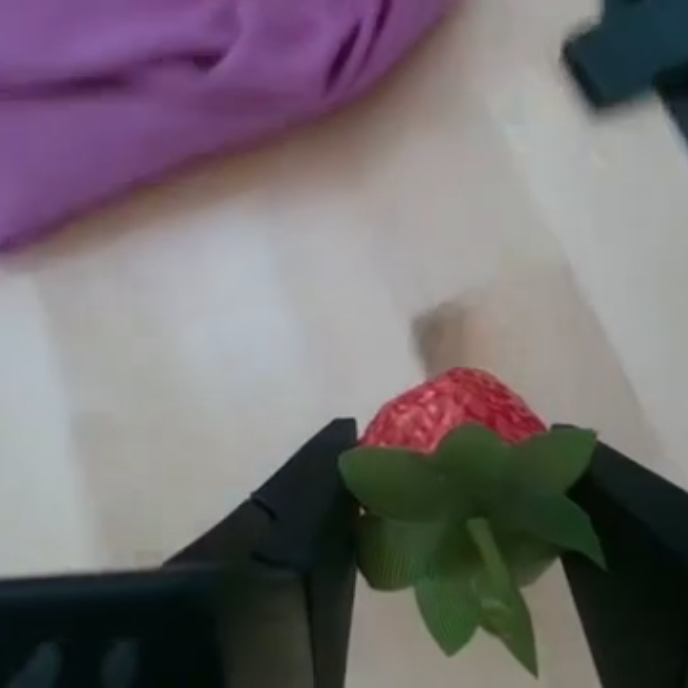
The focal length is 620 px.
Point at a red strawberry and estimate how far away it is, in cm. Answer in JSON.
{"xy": [465, 394], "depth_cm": 9.7}
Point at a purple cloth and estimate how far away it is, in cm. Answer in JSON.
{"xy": [27, 104], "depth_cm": 16.8}
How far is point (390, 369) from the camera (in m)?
0.16
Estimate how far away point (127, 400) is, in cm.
16.9
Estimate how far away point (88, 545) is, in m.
0.16
